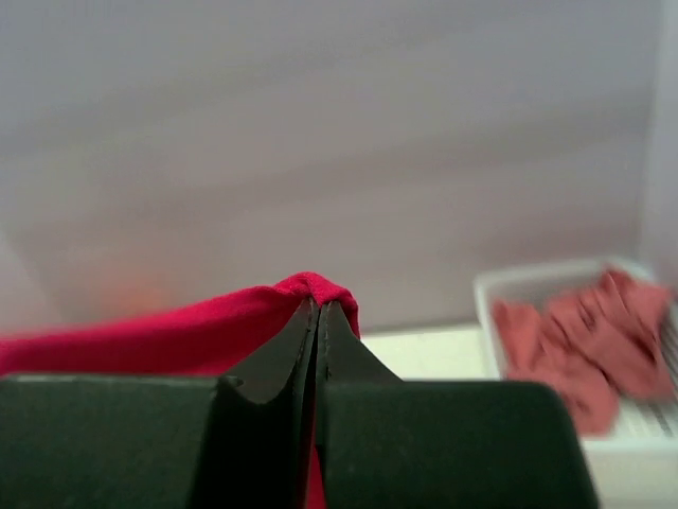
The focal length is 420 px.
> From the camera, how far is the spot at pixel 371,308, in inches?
It's roughly 32.8 in from the lens.
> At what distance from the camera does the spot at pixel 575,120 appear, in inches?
The camera is 23.2 in from the spot at pixel 575,120.
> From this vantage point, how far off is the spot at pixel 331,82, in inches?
Depth: 24.1 in.
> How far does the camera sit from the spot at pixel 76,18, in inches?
Around 24.4 in.
